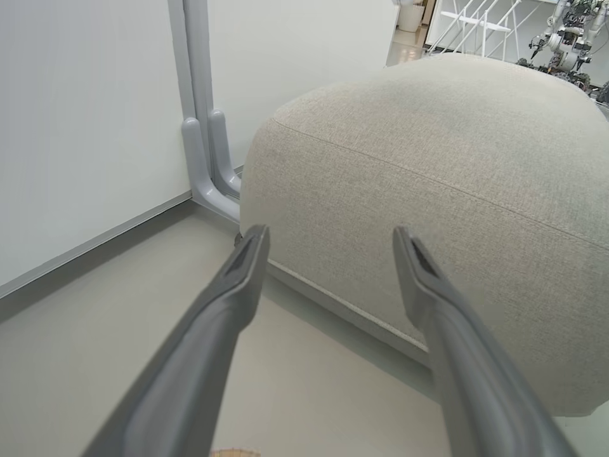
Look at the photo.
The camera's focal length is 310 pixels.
[request] Please compare the point at (346, 364) and the point at (327, 211) and say which is nearer to the camera. Format: JSON
[reply] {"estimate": "point at (327, 211)"}
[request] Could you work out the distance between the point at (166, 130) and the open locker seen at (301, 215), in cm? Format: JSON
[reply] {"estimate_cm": null}
[request] Range to the grey post seen at (193, 127), in cm? Format: JSON
[reply] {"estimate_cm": 66.5}
